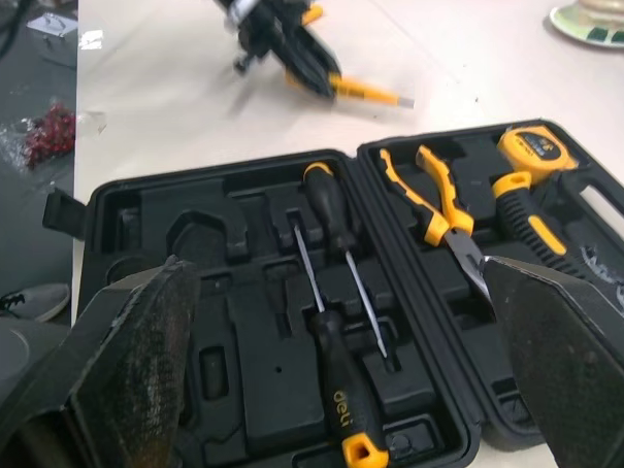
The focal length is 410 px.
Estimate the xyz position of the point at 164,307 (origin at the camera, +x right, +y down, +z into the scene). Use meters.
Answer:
(-0.028, 0.014, 0.077)

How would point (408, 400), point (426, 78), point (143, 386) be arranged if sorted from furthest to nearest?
point (426, 78)
point (408, 400)
point (143, 386)

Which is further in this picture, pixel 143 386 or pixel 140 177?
pixel 140 177

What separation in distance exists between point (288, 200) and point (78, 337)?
0.23 meters

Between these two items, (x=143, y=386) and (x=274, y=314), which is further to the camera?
(x=274, y=314)

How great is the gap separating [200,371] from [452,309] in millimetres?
148

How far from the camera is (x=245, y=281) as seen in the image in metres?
0.25

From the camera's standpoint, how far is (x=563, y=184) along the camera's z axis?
0.970 feet

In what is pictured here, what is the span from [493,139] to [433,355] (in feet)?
0.69

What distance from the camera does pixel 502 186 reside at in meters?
0.29

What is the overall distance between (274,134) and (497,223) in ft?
0.67

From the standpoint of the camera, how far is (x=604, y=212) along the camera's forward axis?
0.29 meters

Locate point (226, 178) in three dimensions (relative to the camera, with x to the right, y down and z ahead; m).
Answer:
(-0.064, -0.041, 0.304)

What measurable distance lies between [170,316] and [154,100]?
0.38 meters

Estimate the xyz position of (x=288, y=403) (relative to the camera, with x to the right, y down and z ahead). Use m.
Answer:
(-0.012, 0.085, 0.204)

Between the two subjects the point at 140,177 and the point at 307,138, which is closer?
the point at 140,177

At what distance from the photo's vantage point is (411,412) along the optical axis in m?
0.21

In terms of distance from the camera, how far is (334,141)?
14.42 inches

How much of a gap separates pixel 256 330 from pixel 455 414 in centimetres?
11.1

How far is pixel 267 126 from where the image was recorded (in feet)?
1.24

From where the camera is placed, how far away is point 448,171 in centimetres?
30.3

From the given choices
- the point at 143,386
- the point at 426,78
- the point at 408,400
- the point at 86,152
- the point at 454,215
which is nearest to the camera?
the point at 143,386

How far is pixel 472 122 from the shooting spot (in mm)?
392
